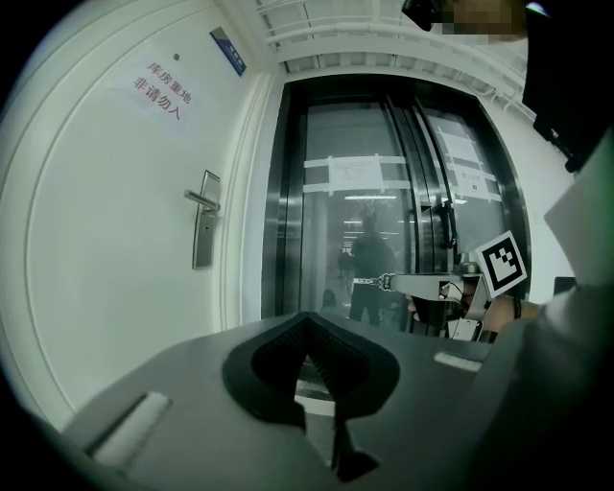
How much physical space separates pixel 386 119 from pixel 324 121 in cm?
45.7

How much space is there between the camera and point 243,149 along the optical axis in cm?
52.8

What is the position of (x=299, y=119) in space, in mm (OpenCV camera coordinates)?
(-52, -953, 919)

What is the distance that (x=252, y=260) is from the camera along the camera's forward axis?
2.182ft

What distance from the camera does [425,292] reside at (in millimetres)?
156

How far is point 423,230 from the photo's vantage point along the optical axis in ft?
2.182

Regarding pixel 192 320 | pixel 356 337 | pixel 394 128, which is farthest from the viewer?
pixel 394 128

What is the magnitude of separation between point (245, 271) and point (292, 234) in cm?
36.7

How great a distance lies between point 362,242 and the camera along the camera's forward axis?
0.762 metres

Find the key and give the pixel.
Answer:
(375, 283)

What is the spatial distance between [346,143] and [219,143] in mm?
769

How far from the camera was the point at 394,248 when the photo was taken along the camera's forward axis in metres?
0.715

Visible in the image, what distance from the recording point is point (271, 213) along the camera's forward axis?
756 mm

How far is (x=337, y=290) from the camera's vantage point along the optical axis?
772 mm

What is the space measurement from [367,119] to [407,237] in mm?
883

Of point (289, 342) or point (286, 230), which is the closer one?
point (289, 342)

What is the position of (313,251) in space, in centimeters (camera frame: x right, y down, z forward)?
(3.8, 5.3, 81.9)

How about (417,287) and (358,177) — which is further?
(358,177)
